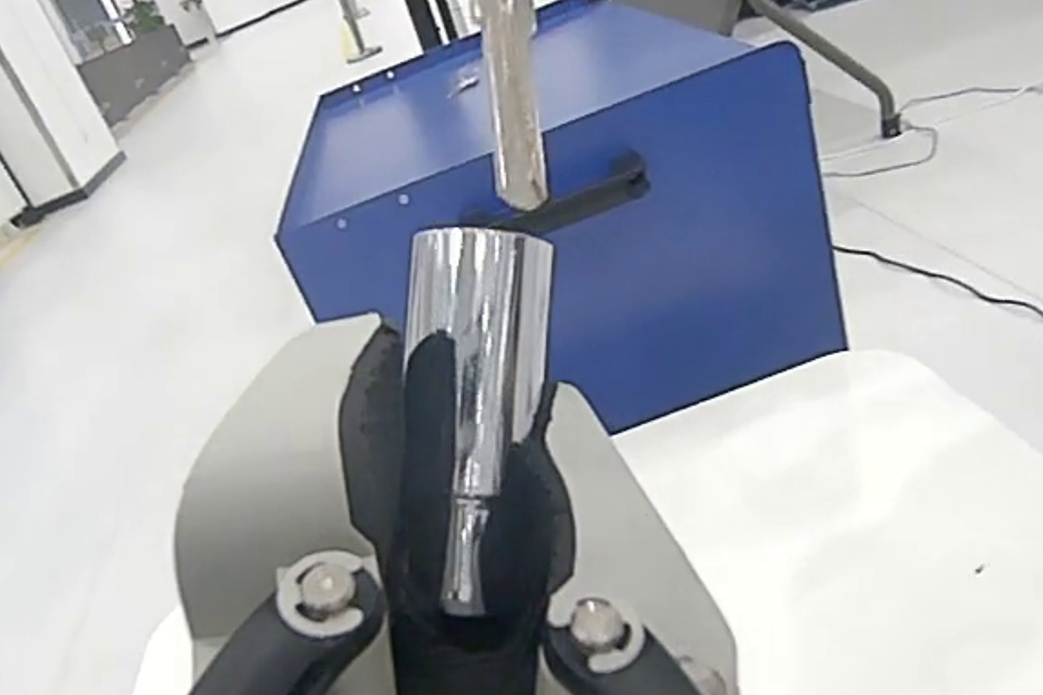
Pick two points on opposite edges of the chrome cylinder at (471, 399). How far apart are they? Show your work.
True span ≈ 5.1 cm
Edge pixels: (459, 613), (482, 228)
Span in the image = sqrt((482 - 459)^2 + (613 - 228)^2) = 386 px
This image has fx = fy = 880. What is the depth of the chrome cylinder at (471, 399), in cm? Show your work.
Distance = focal length * true span / span in the image = 880 * 5.1 / 386 = 11.6 cm
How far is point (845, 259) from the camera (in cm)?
202.2
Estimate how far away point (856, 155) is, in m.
2.43
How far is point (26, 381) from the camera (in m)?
3.25
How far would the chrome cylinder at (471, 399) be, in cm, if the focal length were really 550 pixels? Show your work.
Distance = focal length * true span / span in the image = 550 * 5.1 / 386 = 7.3 cm
